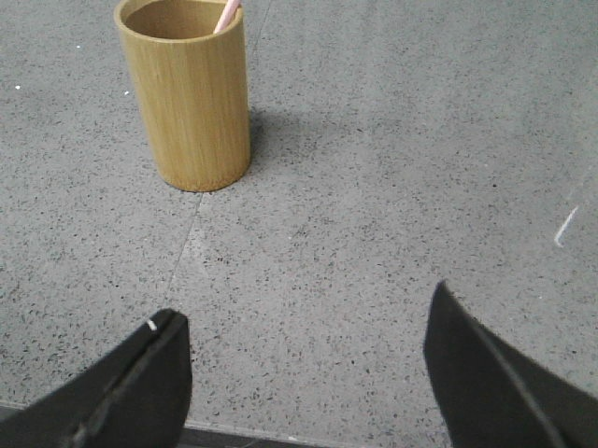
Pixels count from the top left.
Distance from camera to the spot at pixel column 466, row 195: does it exceed 60 cm? Answer yes or no.
No.

Distance from camera to the spot at pixel column 329, row 381: does it exceed 50 cm? Answer yes or no.
No.

Distance from camera to the spot at pixel column 539, row 432: does it exceed 3 cm? Answer yes or no.
Yes.

Distance from camera to the spot at pixel column 532, row 401: does it exceed 20 cm? Answer yes or no.
No.

Distance from camera to the spot at pixel column 306, row 132: does it exceed 60 cm? Answer yes or no.
No.

Distance from camera to the spot at pixel column 524, row 265: does it exceed 72 cm? Answer yes or no.
No.

Can you tell how far the spot at pixel column 29, row 370 is from the camera (cm)? Just the number.
27.6

